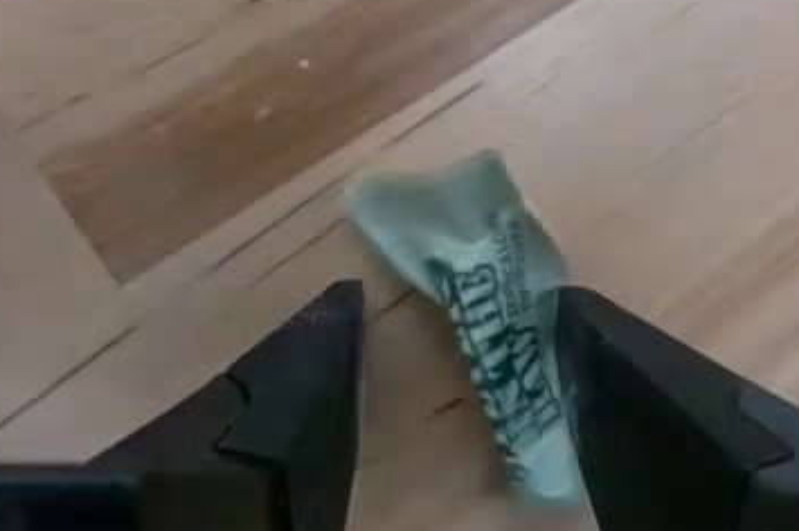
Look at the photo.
Lateral shift needed to align the end effector with the crumpled packet @ (489, 316)? I need it in cm. Use a full sentence.
The left/right gap between the gripper fingers and the crumpled packet @ (489, 316) measures 0.3 centimeters to the right.

